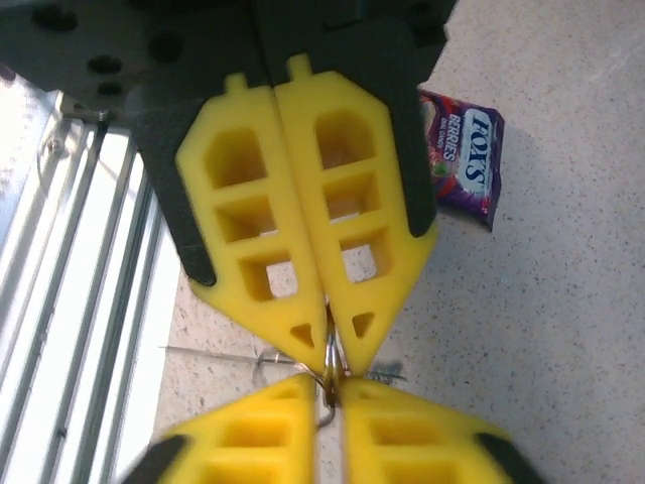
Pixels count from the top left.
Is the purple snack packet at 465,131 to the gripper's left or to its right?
Right
